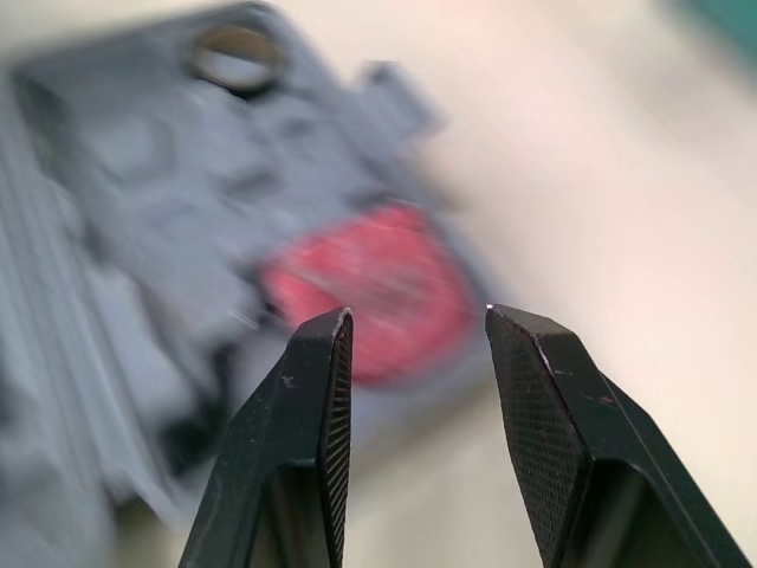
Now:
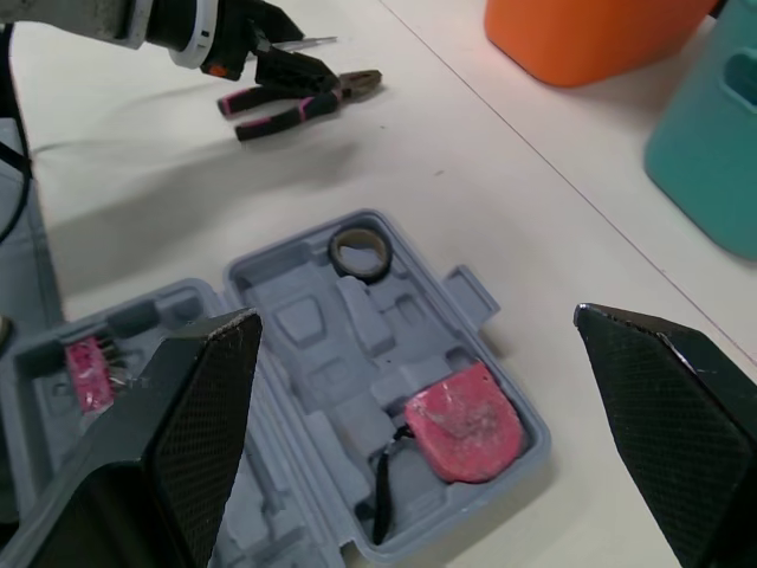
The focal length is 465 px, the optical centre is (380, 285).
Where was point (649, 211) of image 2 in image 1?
[671, 49]
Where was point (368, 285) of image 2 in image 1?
[244, 102]
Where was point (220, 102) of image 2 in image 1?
out of view
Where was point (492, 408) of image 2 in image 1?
[421, 273]
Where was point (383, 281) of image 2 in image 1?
[270, 96]
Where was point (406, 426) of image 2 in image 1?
[270, 297]
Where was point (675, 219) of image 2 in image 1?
[707, 60]
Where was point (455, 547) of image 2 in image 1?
hidden
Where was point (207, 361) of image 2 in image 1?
on the gripper
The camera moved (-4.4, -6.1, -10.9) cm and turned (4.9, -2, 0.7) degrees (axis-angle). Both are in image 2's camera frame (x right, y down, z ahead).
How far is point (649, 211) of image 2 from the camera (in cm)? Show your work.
Same point in image 1: (671, 49)
Lens distortion: small
Without the rotation = (671, 49) rotated by (-4.9, 2, -0.7) degrees = (679, 89)
Disparity in y = 89 − 211 = -122 px
Pixels from centre = 89 − 285 = -196 px
Depth = (focal length × move down − pixels from centre × move ahead) / disparity = (465 × (-6.1) − (-196) × (-10.9)) / (-122) = (-2836.5 − 2136.4) / (-122) = -4972.9 / (-122) = 40.8 cm
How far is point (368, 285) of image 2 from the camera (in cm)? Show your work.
Same point in image 1: (244, 102)
Lens distortion: small
Without the rotation = (244, 102) rotated by (-4.9, 2, -0.7) degrees = (263, 150)
Disparity in y = 150 − 285 = -135 px
Pixels from centre = 150 − 285 = -135 px
Depth = (focal length × move down − pixels from centre × move ahead) / disparity = (465 × (-6.1) − (-135) × (-10.9)) / (-135) = (-2836.5 − 1471.5) / (-135) = -4308 / (-135) = 31.9 cm
